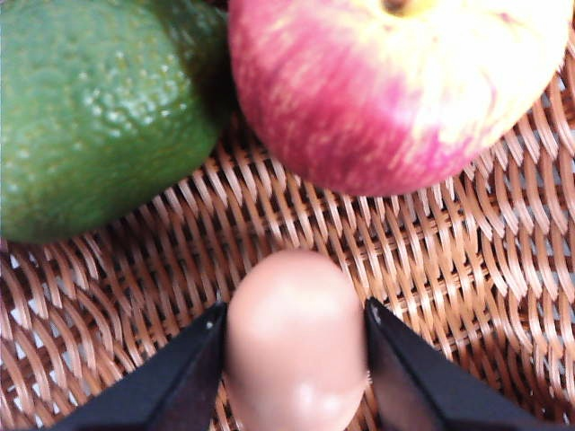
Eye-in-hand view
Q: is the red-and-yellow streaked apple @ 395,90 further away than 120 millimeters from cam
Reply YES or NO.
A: NO
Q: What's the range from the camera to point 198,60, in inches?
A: The depth is 3.8 inches.
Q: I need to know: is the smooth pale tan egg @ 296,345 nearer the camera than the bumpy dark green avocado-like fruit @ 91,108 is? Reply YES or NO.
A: NO
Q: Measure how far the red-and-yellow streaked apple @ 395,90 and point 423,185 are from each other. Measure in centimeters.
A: That's roughly 2.7 centimeters.
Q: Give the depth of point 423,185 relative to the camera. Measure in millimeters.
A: About 89 millimeters from the camera.
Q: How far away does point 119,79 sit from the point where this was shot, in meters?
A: 0.086 meters or so.
